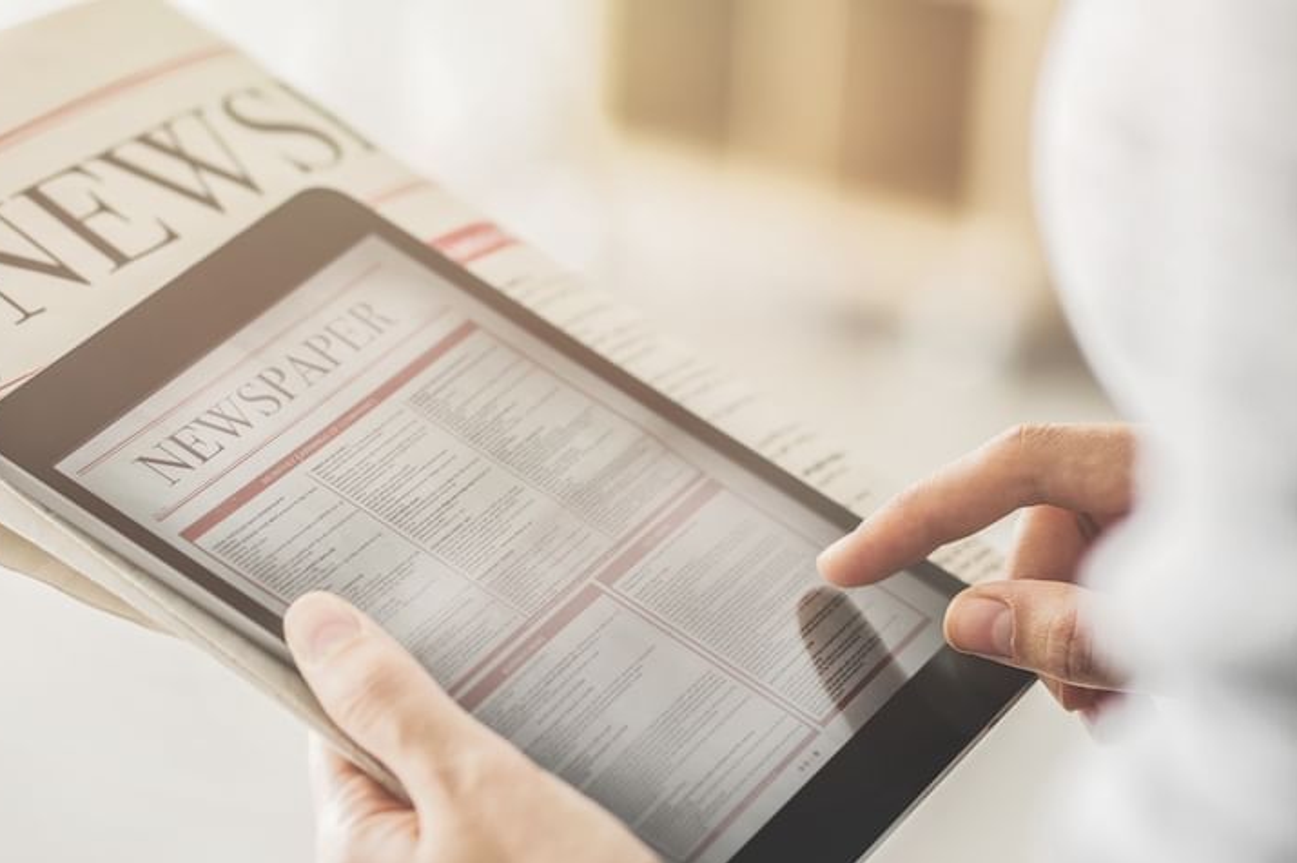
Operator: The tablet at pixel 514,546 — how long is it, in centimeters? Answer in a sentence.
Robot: Along its longest axis, the tablet at pixel 514,546 measures 19.0 centimeters.
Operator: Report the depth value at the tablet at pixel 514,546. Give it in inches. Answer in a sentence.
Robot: Seen from the camera, the tablet at pixel 514,546 lies at a depth of 20.3 inches.
